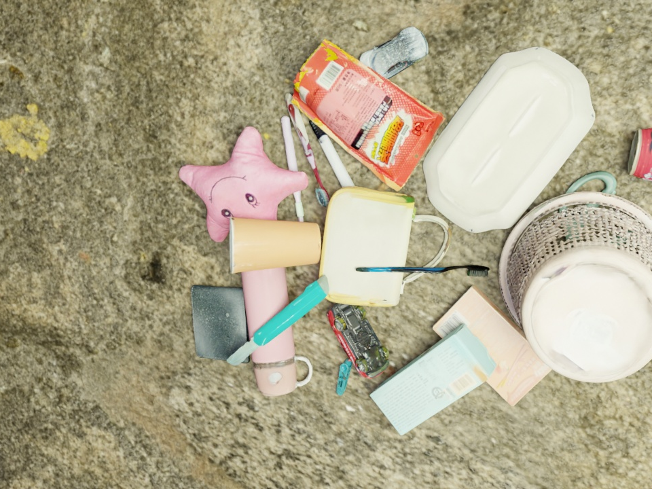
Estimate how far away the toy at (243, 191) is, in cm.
91.8
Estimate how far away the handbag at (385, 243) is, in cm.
89.0
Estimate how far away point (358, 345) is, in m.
0.89
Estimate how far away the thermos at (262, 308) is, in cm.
93.5
